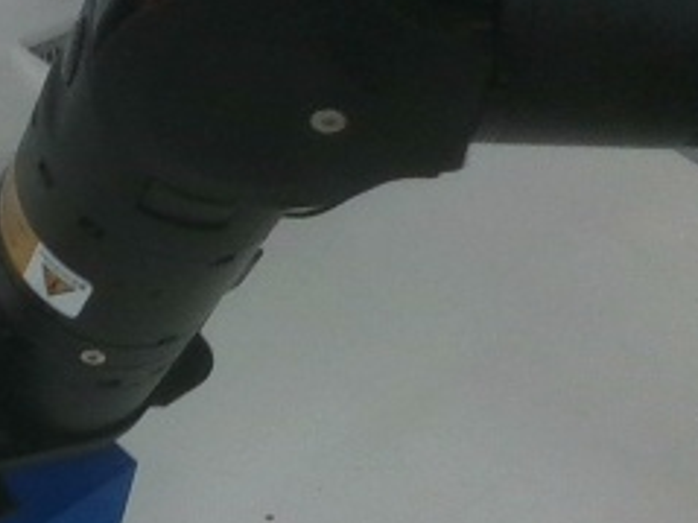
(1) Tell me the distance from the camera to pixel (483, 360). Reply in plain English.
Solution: The camera depth at pixel (483, 360) is 0.655 m.
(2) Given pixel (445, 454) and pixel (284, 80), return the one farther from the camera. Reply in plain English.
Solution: Of pixel (445, 454) and pixel (284, 80), the one farther from the camera is pixel (445, 454).
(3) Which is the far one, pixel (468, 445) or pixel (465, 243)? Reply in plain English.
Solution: Comparing how far pixel (468, 445) and pixel (465, 243) are from the camera, the farther is pixel (465, 243).
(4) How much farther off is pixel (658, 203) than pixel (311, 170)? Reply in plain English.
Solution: With pixel (311, 170) set to zero depth, pixel (658, 203) sits at 0.531 m.
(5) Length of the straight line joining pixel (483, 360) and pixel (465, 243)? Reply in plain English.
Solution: The distance separating pixel (483, 360) and pixel (465, 243) is roughly 0.081 m.
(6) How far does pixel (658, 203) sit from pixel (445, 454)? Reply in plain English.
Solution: The 3D distance between pixel (445, 454) and pixel (658, 203) comes to 0.225 m.
